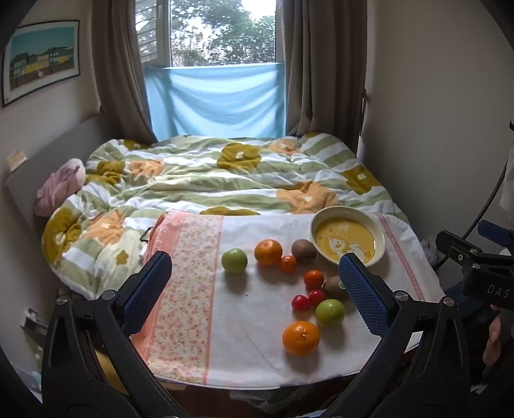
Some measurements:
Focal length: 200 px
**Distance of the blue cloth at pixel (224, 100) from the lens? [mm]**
Close to 1447 mm.

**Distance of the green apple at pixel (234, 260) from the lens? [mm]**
Close to 367 mm.

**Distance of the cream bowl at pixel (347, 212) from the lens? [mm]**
Close to 497 mm.

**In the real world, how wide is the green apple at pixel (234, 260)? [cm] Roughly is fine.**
Best guess: 5 cm.

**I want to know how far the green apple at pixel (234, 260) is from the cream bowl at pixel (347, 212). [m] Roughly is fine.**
Around 0.33 m.

